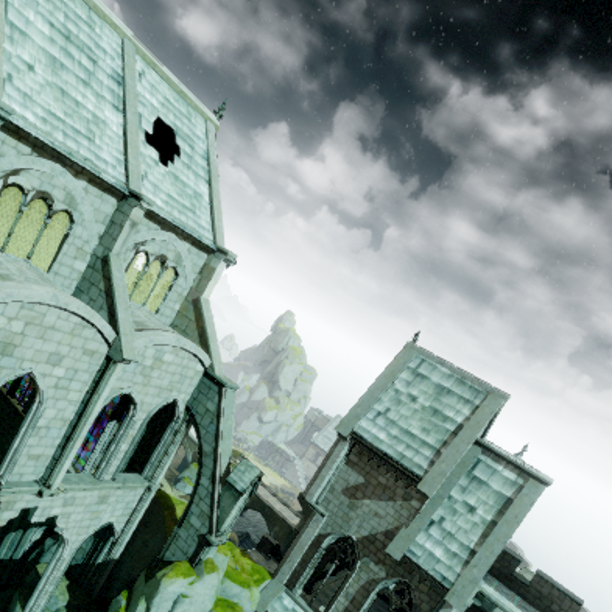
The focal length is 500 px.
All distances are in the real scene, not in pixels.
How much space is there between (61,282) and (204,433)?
8.83 meters

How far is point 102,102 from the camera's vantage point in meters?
20.1

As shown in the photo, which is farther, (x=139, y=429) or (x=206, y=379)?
(x=206, y=379)

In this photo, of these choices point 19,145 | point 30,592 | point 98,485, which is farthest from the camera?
point 30,592

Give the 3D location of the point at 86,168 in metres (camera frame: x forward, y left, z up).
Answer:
(18.35, 7.98, 4.80)

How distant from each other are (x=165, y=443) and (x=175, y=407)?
6.29 feet

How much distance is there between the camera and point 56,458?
17.7 meters

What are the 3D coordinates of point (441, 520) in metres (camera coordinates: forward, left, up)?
(22.30, -6.23, -10.02)

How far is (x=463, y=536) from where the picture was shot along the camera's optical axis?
21.7 metres

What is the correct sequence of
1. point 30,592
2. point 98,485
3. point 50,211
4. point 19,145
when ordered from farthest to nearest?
point 30,592 → point 98,485 → point 50,211 → point 19,145

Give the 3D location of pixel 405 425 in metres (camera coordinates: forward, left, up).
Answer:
(24.00, -4.78, -5.97)

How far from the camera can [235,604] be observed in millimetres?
21226

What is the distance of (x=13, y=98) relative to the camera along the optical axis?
1610 cm

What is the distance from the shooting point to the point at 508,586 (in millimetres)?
25476

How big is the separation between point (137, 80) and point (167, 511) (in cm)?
2007

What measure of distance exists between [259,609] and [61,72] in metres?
24.5

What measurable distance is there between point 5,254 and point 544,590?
29.2 metres

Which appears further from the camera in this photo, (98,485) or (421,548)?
(421,548)

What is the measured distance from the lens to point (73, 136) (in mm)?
18124

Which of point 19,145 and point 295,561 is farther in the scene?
point 295,561

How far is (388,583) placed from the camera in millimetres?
21703

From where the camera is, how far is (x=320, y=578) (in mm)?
28019

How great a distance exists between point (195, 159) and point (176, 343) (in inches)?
391
